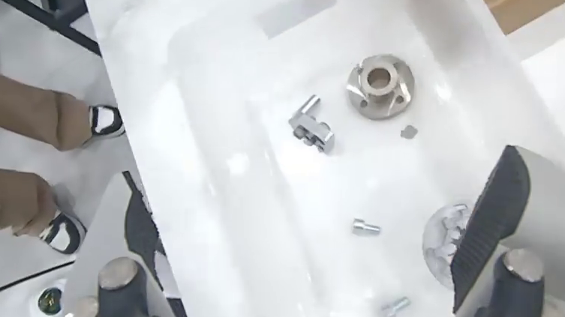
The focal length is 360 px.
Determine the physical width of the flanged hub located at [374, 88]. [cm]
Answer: 5.7 cm
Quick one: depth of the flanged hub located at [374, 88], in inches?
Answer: 11.8 in
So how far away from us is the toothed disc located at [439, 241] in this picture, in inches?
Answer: 11.2 in
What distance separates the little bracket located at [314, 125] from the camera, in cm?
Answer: 31.1 cm
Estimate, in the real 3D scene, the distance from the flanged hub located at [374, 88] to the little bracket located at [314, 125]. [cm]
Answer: 6.0 cm
